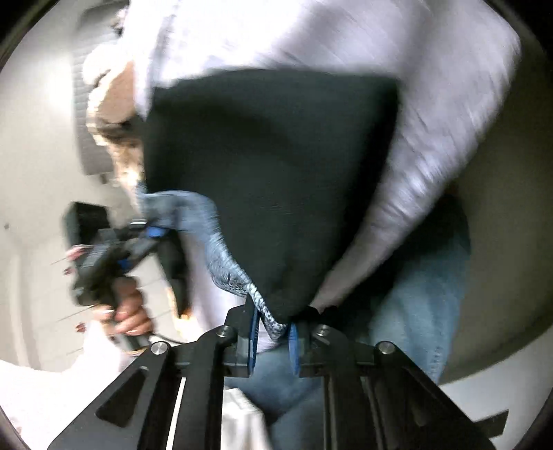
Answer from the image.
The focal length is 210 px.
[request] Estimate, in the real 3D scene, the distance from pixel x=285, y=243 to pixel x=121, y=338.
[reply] Around 25.6 cm.
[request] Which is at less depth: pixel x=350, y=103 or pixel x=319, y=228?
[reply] That's pixel x=350, y=103.
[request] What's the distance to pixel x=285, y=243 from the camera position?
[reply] The depth is 9.5 cm.
